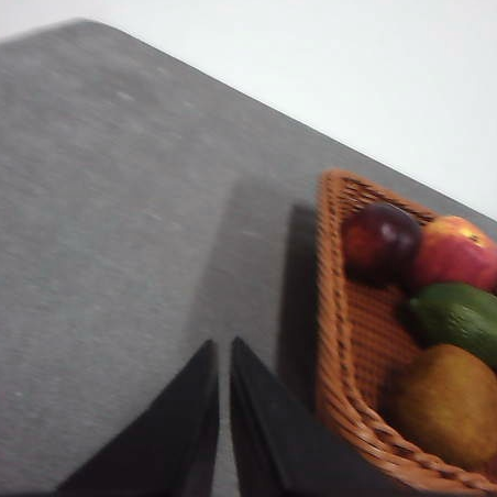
Ignoring the half of the frame that the green fruit @ (x=468, y=319) is in, which half remains to look at, right or left?
left
To wedge a folded napkin into the gap between the red fruit @ (x=457, y=251) and the dark purple fruit @ (x=380, y=241), which side of the dark purple fruit @ (x=380, y=241) should it go against, from the camera's view: left or right?
right
To wedge a folded napkin into the gap between the green fruit @ (x=468, y=319) and the dark purple fruit @ (x=380, y=241), which side of the green fruit @ (x=468, y=319) should it go against, from the camera's view: right or left?
left
Would it be a mistake to say the yellow-orange fruit is farther from the camera than the red fruit @ (x=457, y=251)?
yes
